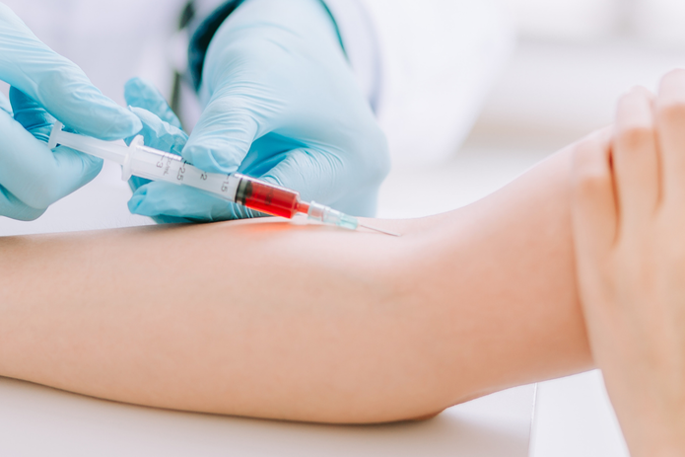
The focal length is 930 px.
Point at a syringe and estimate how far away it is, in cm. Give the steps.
Position in the image: (205, 181)
Edges: (51, 133), (397, 234)
Span in pixels = sqrt((397 - 51)^2 + (234 - 133)^2) = 360 px
Actual span ≈ 13.0 cm
Distance from the camera = focal length * actual span / span in pixels = 930 * 13.0 / 360 = 33.6 cm
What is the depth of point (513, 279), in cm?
28.6
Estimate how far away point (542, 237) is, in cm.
28.3
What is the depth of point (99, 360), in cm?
31.1
